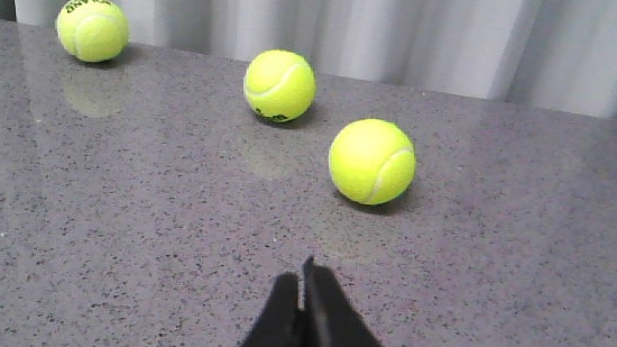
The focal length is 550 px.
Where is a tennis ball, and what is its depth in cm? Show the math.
Location: (92, 26)
Edges: (58, 34), (125, 21)
Span in the image = sqrt((125 - 58)**2 + (34 - 21)**2) = 68 px
Physical span ~ 6.5 cm
Distance = focal length * physical span / span in the image = 550 * 6.5 / 68 = 52.6 cm
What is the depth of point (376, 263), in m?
0.380
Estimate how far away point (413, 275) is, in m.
0.374
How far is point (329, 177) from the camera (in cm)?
46.1
